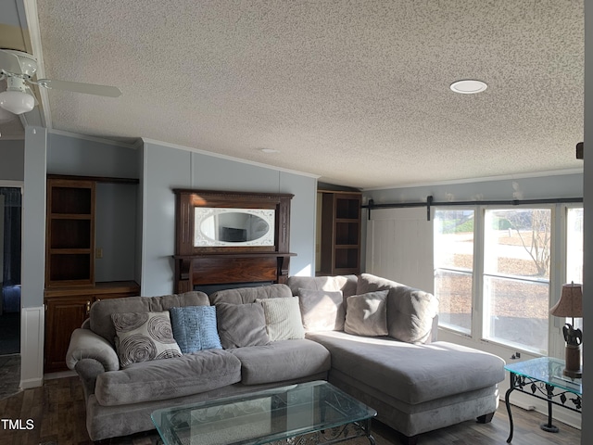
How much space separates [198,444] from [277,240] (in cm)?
334

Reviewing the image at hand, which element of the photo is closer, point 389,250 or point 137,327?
point 137,327

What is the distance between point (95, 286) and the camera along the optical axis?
4.87 m

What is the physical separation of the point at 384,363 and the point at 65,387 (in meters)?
3.03

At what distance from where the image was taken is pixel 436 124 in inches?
123

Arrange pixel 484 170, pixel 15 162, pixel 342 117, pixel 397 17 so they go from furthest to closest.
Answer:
1. pixel 15 162
2. pixel 484 170
3. pixel 342 117
4. pixel 397 17

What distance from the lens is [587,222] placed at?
0.80m

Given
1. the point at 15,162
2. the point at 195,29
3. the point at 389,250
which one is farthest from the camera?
the point at 389,250

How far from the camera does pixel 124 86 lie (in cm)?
312

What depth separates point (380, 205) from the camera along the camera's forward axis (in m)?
6.26

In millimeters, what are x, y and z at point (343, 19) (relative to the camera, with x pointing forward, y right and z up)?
(1882, 194, 843)

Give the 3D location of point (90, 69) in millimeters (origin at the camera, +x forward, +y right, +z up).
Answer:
(2807, -1275, 943)

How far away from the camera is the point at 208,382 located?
3441 mm

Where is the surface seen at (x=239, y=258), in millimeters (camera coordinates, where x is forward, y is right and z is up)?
(5402, -678, -425)

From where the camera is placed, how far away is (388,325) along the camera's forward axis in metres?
4.41

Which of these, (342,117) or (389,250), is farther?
(389,250)

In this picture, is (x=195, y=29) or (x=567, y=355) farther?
(x=567, y=355)

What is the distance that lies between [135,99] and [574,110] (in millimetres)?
2938

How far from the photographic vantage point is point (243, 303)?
4.37m

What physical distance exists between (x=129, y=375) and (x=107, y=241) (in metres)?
2.50

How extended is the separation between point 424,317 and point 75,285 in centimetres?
364

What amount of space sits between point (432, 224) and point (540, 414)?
7.27 ft

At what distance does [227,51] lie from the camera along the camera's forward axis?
7.70 ft
